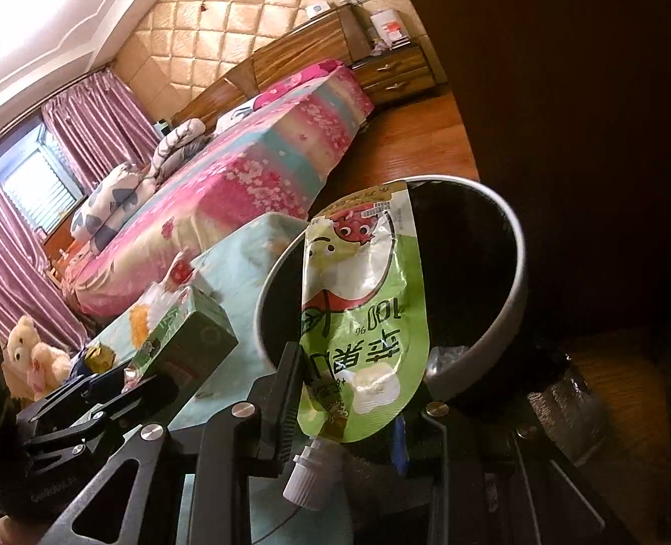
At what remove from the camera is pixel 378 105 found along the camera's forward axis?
5.889 feet

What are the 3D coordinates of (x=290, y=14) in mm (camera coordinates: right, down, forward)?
(-319, -1876, 1643)

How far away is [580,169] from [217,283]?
16.94 inches

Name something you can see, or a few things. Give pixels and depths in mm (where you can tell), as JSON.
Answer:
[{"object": "bin", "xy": [518, 289], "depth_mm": 119}, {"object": "green juice pouch", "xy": [363, 309], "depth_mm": 107}, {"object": "carton", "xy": [190, 334]}]

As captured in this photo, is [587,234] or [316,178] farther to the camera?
[316,178]

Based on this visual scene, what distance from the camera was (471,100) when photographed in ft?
0.799

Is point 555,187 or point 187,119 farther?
point 187,119

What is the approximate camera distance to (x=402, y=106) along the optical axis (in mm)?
1719

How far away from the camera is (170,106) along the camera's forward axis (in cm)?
240.1

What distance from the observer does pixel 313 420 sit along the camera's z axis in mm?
98

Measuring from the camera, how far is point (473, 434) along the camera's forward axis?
6.6 centimetres

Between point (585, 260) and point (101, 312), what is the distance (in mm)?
1847

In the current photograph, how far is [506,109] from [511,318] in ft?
0.771

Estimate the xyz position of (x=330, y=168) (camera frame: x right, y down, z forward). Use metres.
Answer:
(-0.018, -0.413, 1.186)

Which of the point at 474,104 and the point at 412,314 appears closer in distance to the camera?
the point at 412,314

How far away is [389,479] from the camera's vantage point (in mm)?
134

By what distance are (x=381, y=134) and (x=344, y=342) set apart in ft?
5.405

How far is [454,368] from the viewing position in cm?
11.1
